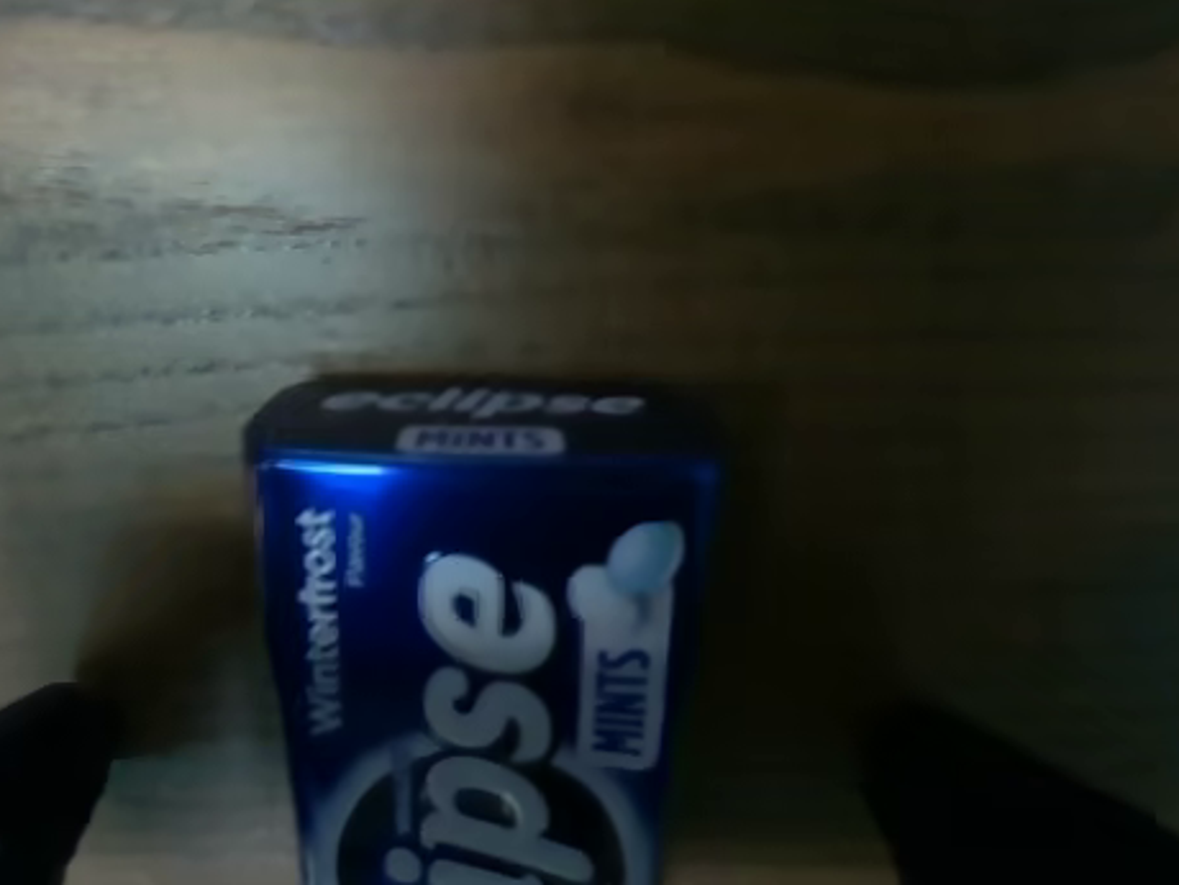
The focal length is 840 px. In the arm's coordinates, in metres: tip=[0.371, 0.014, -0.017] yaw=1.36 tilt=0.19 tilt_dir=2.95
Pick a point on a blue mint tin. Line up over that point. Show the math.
Blue mint tin: pixel (488, 614)
Going straight down, the gripper lands at: (497, 689)
Gap right in the picture ≈ -0.001 m
Gap up in the picture ≈ 0.026 m
Picture right, in the arm's axes = (cos(yaw), sin(yaw)) = (cos(1.36), sin(1.36)) = (0.209, 0.978)
Picture up, in the arm's axes = (-sin(yaw), cos(yaw)) = (-0.978, 0.209)
Move = gap right × picture right + gap up × picture up = -0.001 × (0.209, 0.978) + 0.026 × (-0.978, 0.209) = (-0.026, 0.004) m
Target = tip + move = (0.371, 0.014) + (-0.026, 0.004) = (0.345, 0.018) m
Distance to move = √((-0.026)² + 0.004²) = 0.026 m
Lined up already (within 0.02 m)? 0.026 ≥ 0.02, so no
